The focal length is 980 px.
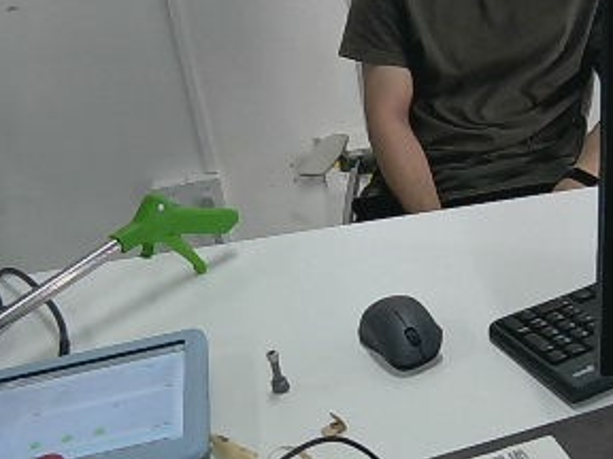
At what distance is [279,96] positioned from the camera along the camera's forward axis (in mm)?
2412

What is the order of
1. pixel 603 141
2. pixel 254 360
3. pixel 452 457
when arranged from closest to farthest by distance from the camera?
pixel 603 141 → pixel 452 457 → pixel 254 360

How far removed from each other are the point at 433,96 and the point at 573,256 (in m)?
0.67

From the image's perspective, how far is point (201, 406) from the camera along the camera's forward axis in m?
0.86

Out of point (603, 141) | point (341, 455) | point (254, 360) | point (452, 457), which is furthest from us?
point (254, 360)

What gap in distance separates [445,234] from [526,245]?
0.10m

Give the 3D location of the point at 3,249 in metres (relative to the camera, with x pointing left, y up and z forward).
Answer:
(0.777, -0.054, 2.589)

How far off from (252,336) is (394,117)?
74.2 centimetres

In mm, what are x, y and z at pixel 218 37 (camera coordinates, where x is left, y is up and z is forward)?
(204, 449, 2352)

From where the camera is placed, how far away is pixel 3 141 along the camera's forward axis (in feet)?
8.07

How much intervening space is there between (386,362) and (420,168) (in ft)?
2.43

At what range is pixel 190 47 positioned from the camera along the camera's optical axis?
7.746ft

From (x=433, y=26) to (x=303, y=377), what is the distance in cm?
88.0

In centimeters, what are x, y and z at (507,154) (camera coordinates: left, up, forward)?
(-33.4, 12.5, 162.3)

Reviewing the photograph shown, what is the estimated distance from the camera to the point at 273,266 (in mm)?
1147

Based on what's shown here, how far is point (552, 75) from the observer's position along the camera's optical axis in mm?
1631

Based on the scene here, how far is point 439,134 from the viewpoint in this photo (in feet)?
5.41

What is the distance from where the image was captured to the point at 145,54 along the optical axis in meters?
2.37

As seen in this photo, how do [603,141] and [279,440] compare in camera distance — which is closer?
[603,141]

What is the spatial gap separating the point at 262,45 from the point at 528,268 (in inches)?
56.89

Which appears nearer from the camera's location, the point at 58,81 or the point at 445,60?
the point at 445,60

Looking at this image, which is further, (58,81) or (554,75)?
(58,81)

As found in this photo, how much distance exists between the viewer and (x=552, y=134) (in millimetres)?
1655
